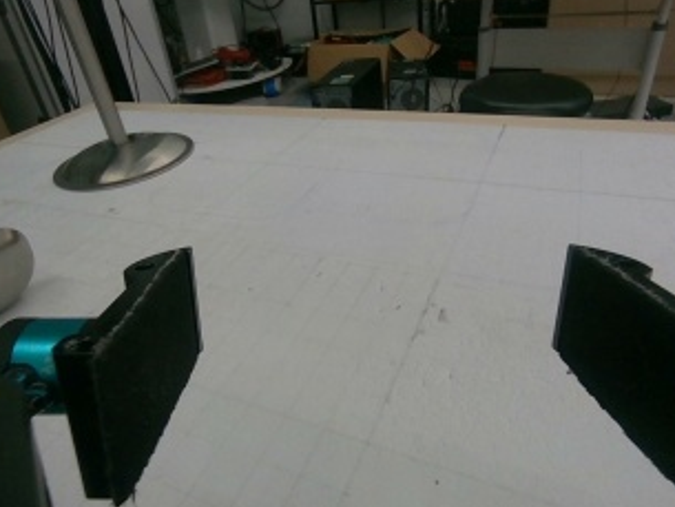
From where this photo was taken, how far away is the spot at pixel (556, 366)? Answer in a sentence. -> In camera coordinates, the spot at pixel (556, 366) has a depth of 22.8 centimetres.
Find the distance between the spot at pixel (133, 419) and the spot at pixel (556, 366). Answer in a sentence. -> The spot at pixel (133, 419) and the spot at pixel (556, 366) sit about 20.8 centimetres from each other.
what is distance of the spot at pixel (14, 60) to the camera
Answer in a sentence. -> From the lens, the spot at pixel (14, 60) is about 190.1 centimetres away.
Which of the spot at pixel (107, 189) and the spot at pixel (25, 353) is at the greater distance from the camera? Answer in a sentence. -> When the spot at pixel (107, 189) and the spot at pixel (25, 353) are compared by camera distance, the farther is the spot at pixel (107, 189).
If you measured straight from the spot at pixel (14, 60) to the spot at pixel (25, 353) with a ruler, what would you get? Answer in a sentence. -> distance from the spot at pixel (14, 60) to the spot at pixel (25, 353) is roughly 235.8 centimetres
What's the depth of the spot at pixel (74, 479) in this frame? Answer in a sentence. -> The spot at pixel (74, 479) lies at roughly 20.2 centimetres from the camera.
I want to know how far the spot at pixel (98, 386) is from the camera. Answer in a sentence. -> The distance between the lens and the spot at pixel (98, 386) is 6.3 centimetres.
What distance separates the spot at pixel (133, 419) from the camera? Answer in a sentence. -> Along the camera's viewing axis, the spot at pixel (133, 419) is 7.1 centimetres out.
